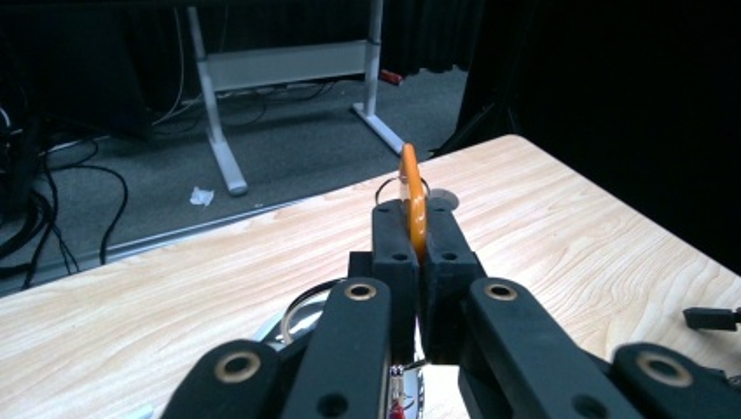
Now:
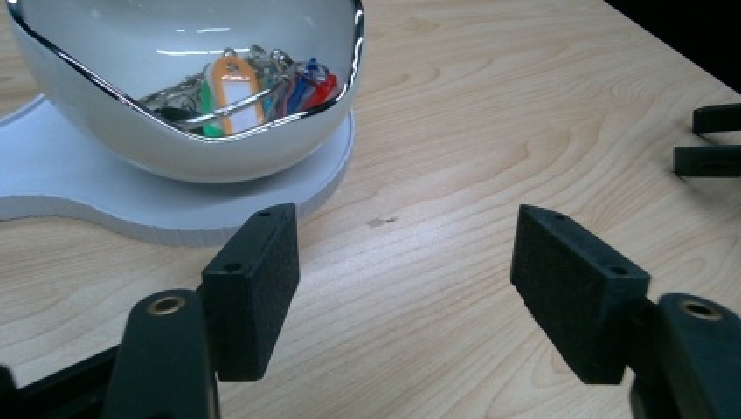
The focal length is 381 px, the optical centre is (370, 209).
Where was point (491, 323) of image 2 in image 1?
out of view
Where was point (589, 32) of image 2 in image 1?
[584, 226]
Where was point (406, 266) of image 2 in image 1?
out of view
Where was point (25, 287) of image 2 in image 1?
out of view
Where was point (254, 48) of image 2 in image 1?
hidden
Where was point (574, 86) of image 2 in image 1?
[578, 296]
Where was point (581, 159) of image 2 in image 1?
hidden
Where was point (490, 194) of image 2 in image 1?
out of view
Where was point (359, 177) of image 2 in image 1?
out of view
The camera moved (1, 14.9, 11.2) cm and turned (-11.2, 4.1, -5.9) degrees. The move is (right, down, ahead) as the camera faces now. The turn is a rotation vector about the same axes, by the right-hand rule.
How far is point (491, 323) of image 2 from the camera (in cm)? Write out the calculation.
Same point in image 1: out of view, so can't triangulate
Depth by eye ≈ 19.6 cm
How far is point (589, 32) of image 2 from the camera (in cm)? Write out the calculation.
Same point in image 1: (584, 226)
Lens distortion: small
With the camera's turn undone = (584, 226) rotated by (11.2, -4.1, 5.9) degrees = (551, 172)
Disparity in y = 172 − 32 = 140 px
Pixels from centre = 172 − 209 = -37 px
Depth = (focal length × move down − pixels from centre × move ahead) / disparity = (381 × 14.9 − (-37) × 11.2) / 140 = (5676.9 − (-414.4)) / 140 = 6091.3 / 140 = 43.5 cm
